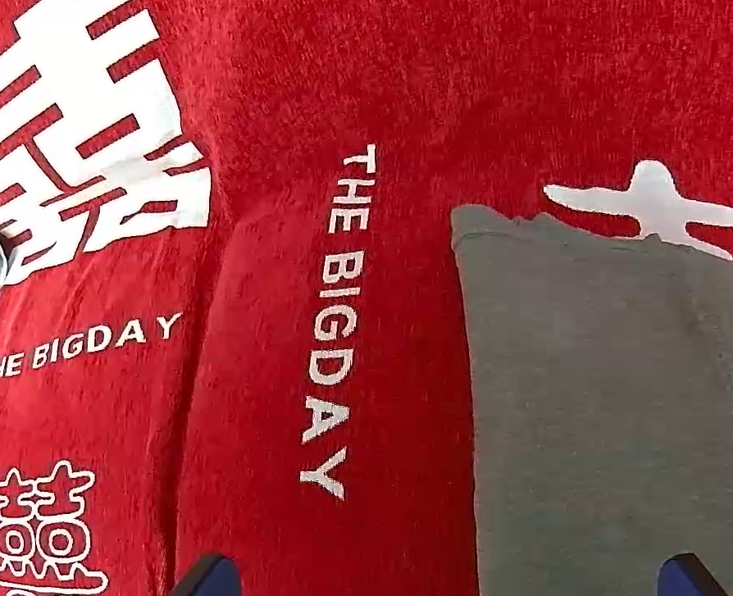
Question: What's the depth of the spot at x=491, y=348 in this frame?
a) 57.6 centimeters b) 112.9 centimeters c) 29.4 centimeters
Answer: c)

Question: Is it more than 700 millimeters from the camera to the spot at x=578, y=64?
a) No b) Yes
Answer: a)

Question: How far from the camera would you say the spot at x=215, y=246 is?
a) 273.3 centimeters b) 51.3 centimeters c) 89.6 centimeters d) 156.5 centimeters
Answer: b)

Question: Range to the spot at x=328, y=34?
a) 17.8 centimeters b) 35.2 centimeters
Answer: b)

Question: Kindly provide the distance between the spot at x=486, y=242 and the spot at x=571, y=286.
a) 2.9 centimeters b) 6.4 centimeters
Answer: b)

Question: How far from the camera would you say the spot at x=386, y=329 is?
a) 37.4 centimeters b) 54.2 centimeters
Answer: a)

